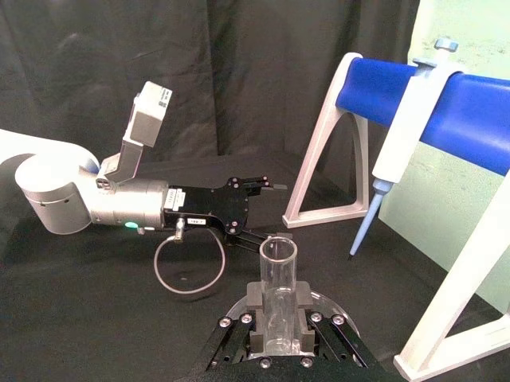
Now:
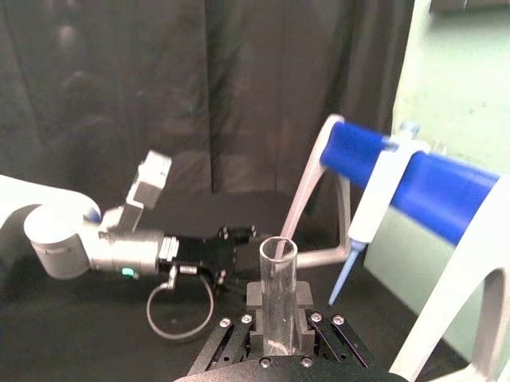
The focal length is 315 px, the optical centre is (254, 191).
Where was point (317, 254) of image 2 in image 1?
[332, 210]
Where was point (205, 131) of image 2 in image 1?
[209, 87]
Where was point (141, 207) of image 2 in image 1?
[140, 145]
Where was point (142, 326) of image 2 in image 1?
[151, 283]
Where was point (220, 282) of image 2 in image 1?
[231, 233]
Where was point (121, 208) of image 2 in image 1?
[119, 152]
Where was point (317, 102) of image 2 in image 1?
[328, 52]
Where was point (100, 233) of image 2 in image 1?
[98, 182]
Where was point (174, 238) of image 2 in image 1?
[179, 189]
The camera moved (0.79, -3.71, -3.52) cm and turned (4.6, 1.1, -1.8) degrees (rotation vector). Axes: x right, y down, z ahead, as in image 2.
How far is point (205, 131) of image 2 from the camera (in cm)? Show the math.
In image 1: (209, 87)
Lens distortion: small
Without the rotation = (209, 87) rotated by (-4.6, -1.1, 1.8) degrees = (207, 113)
Disparity in y = 113 − 131 = -18 px
Pixels from centre = 113 − 191 = -78 px
Depth = (focal length × move down − pixels from centre × move ahead) ÷ disparity = (315 × (-3.71) − (-78) × (-3.52)) ÷ (-18) = (-1168.65 − 274.56) ÷ (-18) = -1443.21 ÷ (-18) = 80.2 cm
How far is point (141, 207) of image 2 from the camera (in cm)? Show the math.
In image 1: (140, 145)
Lens distortion: small
Without the rotation = (140, 145) rotated by (-4.6, -1.1, 1.8) degrees = (135, 167)
Disparity in y = 167 − 207 = -40 px
Pixels from centre = 167 − 191 = -24 px
Depth = (focal length × move down − pixels from centre × move ahead) ÷ disparity = (315 × (-3.71) − (-24) × (-3.52)) ÷ (-40) = (-1168.65 − 84.48) ÷ (-40) = -1253.13 ÷ (-40) = 31.3 cm
